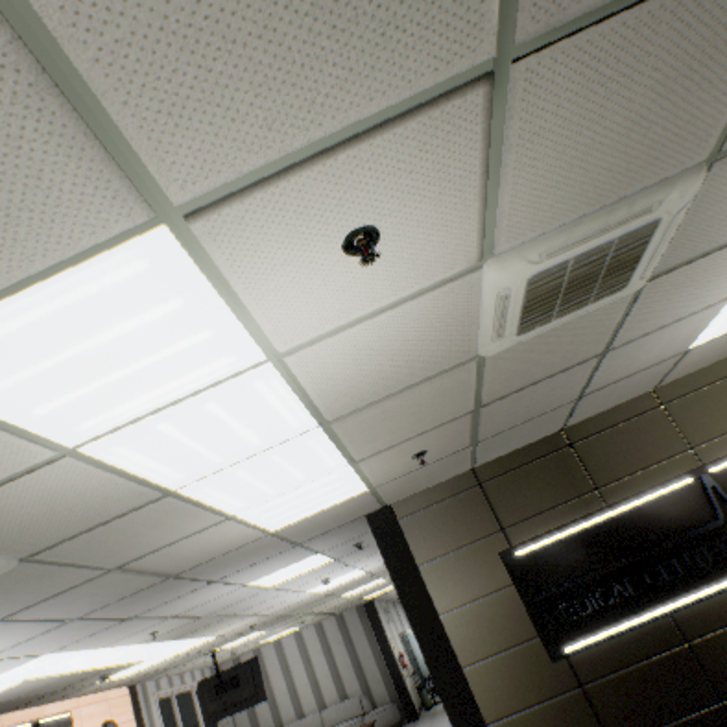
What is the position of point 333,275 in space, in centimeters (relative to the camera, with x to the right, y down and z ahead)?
(-12, -32, 219)

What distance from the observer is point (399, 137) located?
1.74 metres

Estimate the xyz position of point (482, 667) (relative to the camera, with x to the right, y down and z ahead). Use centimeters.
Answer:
(110, 286, 548)

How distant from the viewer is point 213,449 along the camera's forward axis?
10.2ft

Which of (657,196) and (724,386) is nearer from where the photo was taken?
(657,196)

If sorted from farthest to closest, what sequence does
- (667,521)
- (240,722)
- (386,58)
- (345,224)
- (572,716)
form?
(240,722)
(667,521)
(572,716)
(345,224)
(386,58)

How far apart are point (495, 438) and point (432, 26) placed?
14.2ft

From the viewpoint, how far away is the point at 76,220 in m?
1.51

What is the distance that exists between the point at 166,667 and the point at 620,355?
1145 cm

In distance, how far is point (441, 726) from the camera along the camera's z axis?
13205mm

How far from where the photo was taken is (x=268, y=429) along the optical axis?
10.4 feet

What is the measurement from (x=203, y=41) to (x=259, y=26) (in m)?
0.12

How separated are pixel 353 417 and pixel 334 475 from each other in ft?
3.43

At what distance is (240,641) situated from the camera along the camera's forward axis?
13.1 meters

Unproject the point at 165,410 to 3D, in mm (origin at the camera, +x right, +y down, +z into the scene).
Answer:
(-884, 213, 2560)

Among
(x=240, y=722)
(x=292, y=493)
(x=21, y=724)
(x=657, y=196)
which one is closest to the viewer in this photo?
(x=657, y=196)

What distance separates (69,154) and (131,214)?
0.80 ft

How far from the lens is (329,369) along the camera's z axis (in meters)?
2.85

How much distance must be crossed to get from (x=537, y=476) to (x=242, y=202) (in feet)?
16.8

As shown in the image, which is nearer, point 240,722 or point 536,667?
point 536,667

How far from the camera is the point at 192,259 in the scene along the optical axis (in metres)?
1.83

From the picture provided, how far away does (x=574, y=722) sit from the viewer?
5.21 metres

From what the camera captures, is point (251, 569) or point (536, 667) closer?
point (536, 667)
